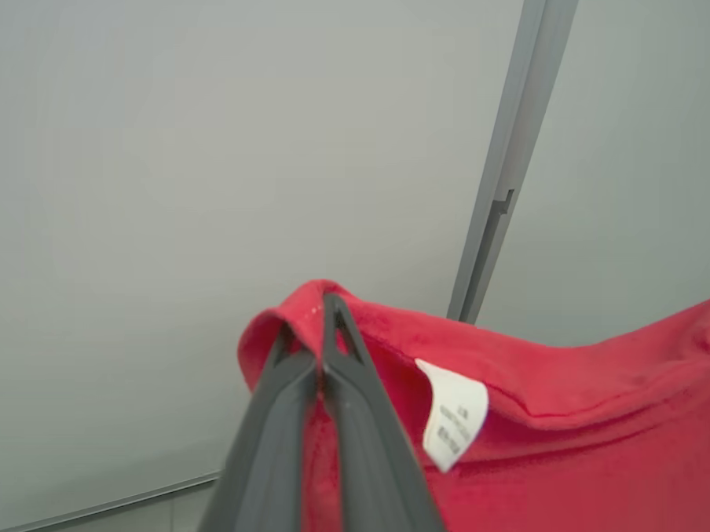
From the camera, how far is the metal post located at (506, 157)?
447 millimeters
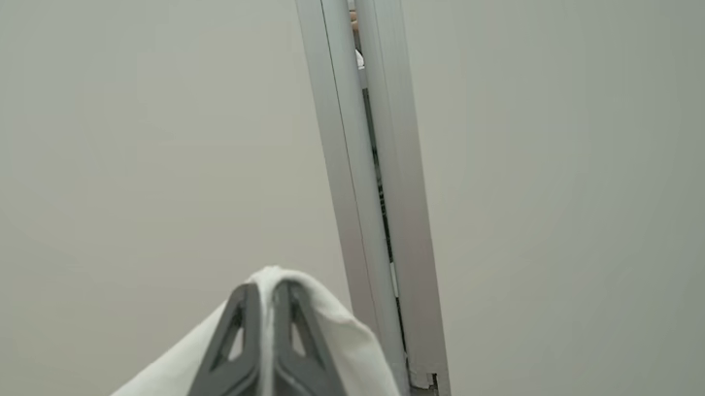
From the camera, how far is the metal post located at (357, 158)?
388 millimeters
